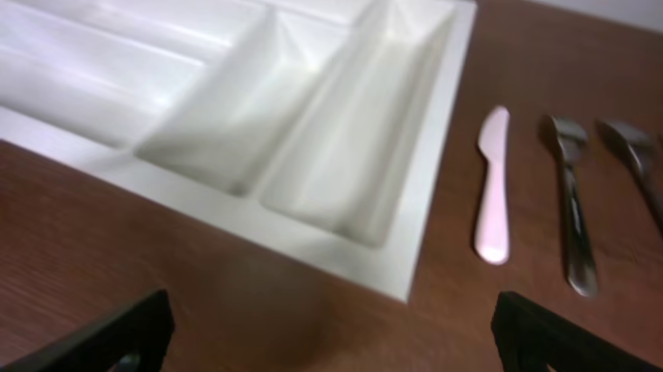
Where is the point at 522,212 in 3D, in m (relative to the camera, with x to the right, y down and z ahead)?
(0.146, 0.021, 0.258)

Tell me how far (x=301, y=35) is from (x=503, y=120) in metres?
0.207

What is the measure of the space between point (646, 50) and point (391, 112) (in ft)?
1.272

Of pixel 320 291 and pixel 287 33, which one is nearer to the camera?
pixel 320 291

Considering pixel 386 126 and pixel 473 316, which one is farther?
pixel 386 126

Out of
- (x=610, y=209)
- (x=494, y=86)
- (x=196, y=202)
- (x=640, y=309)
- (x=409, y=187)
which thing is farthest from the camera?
(x=494, y=86)

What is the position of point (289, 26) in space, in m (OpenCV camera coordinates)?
(-0.038, -0.148, 0.310)

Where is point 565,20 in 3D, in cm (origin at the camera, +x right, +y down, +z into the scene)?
(32.4, -22.9, 46.1)

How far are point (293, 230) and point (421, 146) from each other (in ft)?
0.339

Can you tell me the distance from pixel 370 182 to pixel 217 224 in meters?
0.126

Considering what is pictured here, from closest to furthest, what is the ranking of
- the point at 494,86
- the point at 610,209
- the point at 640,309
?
the point at 640,309, the point at 610,209, the point at 494,86

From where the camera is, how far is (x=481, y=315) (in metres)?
0.208

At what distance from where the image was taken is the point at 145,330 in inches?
3.24

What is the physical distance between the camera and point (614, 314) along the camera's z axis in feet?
0.713

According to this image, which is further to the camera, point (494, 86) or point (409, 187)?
point (494, 86)

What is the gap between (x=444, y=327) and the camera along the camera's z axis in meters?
0.201

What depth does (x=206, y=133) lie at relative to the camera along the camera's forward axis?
0.257 metres

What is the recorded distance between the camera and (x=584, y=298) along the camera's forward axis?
0.221 m

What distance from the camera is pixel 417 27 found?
1.212 feet

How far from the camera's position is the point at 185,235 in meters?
0.219

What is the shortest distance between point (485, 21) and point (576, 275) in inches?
13.66

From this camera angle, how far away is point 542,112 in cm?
33.4

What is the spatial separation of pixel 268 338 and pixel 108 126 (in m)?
0.209
